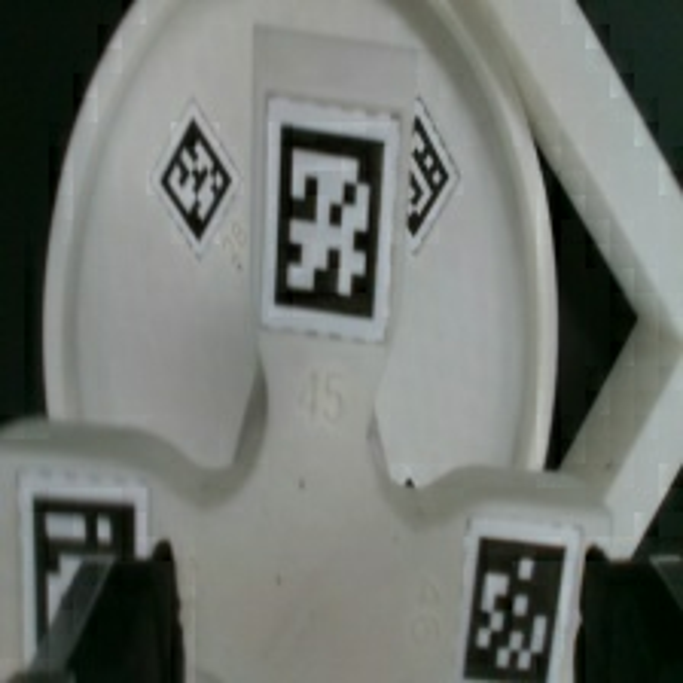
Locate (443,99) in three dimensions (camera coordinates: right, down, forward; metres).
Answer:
(0.038, -0.052, 0.187)

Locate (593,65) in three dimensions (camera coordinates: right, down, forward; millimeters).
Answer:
(87, -54, 171)

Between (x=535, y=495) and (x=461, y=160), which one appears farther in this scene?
(x=461, y=160)

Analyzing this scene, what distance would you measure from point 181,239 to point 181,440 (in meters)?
0.047

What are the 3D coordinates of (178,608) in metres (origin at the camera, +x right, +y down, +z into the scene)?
(-0.033, 0.030, 0.095)

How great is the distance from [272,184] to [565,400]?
171 mm

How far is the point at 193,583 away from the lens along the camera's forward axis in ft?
0.316

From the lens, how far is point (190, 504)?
9.4 cm

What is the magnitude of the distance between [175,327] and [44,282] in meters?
0.053

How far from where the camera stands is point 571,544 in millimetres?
103

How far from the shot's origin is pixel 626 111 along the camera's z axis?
0.175 metres

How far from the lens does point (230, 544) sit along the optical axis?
0.096m

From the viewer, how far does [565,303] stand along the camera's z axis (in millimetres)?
209

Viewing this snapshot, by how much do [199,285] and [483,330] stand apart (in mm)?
117

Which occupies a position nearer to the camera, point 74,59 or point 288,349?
point 288,349

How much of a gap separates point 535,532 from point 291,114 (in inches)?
2.72

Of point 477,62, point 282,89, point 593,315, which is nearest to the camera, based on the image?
point 282,89

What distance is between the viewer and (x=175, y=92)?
0.184m

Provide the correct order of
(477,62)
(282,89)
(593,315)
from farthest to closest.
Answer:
(593,315)
(477,62)
(282,89)

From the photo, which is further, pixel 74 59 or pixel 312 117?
pixel 74 59

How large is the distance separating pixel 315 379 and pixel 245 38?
4.62 inches

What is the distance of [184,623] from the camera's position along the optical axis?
97 mm

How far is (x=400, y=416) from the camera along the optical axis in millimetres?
204
